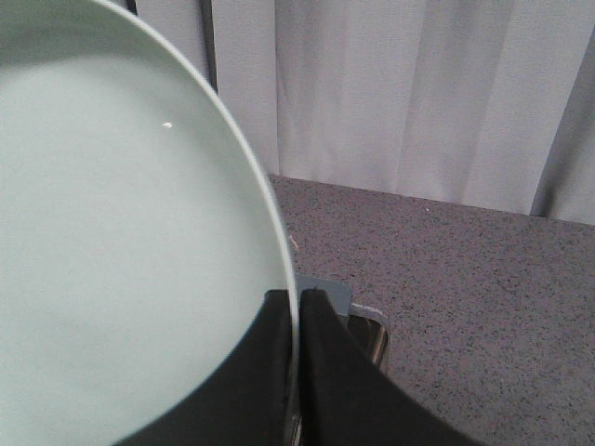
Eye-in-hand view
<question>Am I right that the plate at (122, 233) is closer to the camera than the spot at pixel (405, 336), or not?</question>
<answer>yes</answer>
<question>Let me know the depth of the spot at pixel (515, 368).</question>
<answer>37.5 centimetres</answer>
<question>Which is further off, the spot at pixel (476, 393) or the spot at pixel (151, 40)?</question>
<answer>the spot at pixel (476, 393)</answer>
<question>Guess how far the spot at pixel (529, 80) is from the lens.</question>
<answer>43.9 centimetres</answer>
